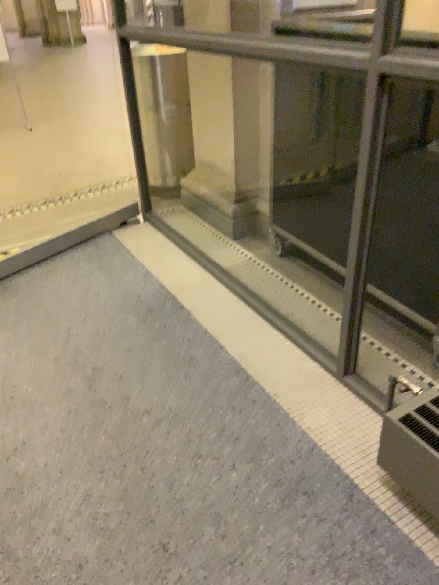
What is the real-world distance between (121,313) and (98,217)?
108 centimetres

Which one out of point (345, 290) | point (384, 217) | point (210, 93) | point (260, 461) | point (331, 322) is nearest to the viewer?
point (260, 461)

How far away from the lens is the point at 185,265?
2650 millimetres

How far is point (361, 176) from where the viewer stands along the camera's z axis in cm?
145

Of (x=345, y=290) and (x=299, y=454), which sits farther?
(x=345, y=290)

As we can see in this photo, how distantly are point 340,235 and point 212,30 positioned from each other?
5.31 feet

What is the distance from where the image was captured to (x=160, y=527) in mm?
1389

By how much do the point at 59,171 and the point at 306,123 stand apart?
8.49 feet

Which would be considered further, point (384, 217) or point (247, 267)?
point (247, 267)

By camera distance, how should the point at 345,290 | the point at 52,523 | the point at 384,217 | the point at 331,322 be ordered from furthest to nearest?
1. the point at 331,322
2. the point at 384,217
3. the point at 345,290
4. the point at 52,523

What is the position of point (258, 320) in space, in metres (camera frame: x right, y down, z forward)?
(0.18, 0.15, 2.20)

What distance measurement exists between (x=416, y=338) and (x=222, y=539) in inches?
46.2

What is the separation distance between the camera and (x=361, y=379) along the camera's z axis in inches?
72.4

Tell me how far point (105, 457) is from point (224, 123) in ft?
6.69

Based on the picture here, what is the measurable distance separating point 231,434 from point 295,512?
34 centimetres

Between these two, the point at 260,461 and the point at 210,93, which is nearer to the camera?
the point at 260,461

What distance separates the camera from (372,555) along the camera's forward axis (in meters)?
1.30

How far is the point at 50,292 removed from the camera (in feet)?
8.20

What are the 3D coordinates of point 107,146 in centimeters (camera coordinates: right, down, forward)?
(-108, -137, 473)

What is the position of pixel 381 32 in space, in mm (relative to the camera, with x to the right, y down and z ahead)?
(420, -653, 1244)

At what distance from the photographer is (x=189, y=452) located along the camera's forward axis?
5.26ft

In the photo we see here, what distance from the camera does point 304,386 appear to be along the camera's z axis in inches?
72.6

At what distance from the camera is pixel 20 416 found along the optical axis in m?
1.78
